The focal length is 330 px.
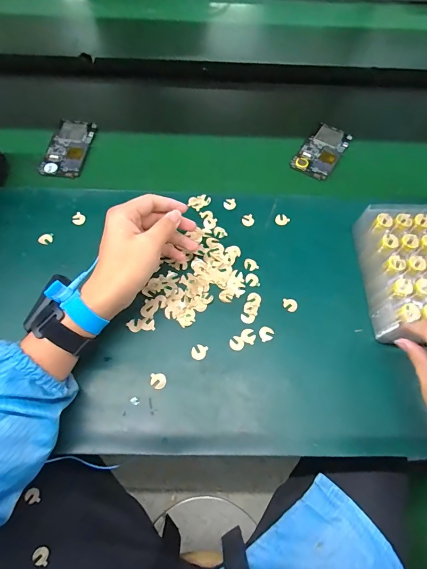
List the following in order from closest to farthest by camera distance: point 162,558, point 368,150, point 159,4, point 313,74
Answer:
1. point 162,558
2. point 368,150
3. point 313,74
4. point 159,4

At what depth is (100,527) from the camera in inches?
19.56

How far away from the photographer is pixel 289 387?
0.391 metres

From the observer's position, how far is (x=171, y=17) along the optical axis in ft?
2.877

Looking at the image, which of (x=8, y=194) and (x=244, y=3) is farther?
(x=244, y=3)

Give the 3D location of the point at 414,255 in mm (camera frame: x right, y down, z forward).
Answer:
(246, -36, 409)

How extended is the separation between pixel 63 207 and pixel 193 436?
0.369m

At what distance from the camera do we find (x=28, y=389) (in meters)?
0.316

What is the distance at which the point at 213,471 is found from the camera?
101.7cm

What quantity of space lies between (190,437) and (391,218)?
365 mm

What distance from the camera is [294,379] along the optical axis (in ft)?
1.298

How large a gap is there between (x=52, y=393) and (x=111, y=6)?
928mm

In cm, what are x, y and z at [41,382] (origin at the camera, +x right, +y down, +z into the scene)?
(-17.1, 9.8, 33.2)

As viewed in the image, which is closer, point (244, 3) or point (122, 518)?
point (122, 518)

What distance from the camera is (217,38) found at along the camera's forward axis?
3.229 ft

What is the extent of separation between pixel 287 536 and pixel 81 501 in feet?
1.013

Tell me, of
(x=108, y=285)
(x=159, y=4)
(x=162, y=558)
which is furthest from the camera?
(x=159, y=4)

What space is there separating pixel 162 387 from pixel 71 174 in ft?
1.227

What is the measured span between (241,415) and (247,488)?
79.0 centimetres

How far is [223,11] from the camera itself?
0.923m

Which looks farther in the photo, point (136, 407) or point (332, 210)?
point (332, 210)

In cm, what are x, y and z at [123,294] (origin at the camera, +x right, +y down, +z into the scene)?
(-9.7, 1.1, 35.8)

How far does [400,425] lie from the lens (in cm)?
36.5
